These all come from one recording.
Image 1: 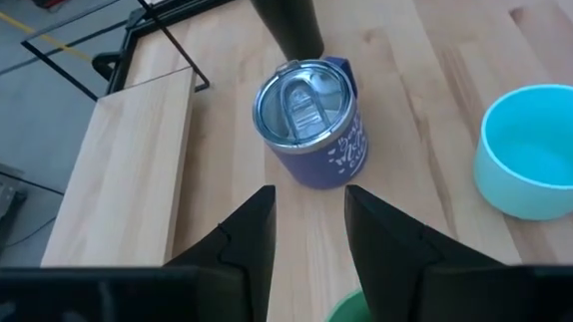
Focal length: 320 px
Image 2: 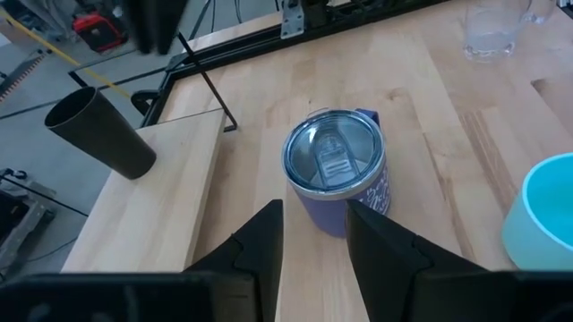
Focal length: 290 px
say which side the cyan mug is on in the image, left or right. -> right
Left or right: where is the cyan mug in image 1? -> right
